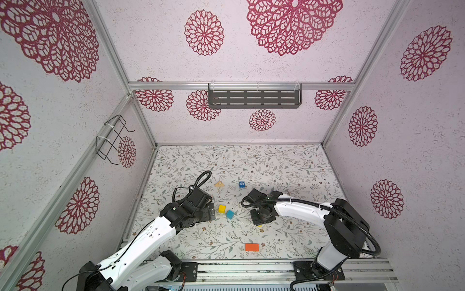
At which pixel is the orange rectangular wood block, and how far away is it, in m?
(248, 247), 0.820 m
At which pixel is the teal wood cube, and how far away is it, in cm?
(229, 214), 92.4 cm
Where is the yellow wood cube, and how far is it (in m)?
(222, 208), 0.913 m
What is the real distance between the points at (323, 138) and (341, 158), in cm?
19.8
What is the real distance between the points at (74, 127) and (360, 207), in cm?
132.8
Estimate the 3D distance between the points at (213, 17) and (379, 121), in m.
0.871
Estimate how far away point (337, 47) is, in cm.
82.9
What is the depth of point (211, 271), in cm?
76.8
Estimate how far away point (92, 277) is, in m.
0.434
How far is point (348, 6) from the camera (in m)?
0.718
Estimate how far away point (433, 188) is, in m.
0.612
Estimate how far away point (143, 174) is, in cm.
113.6
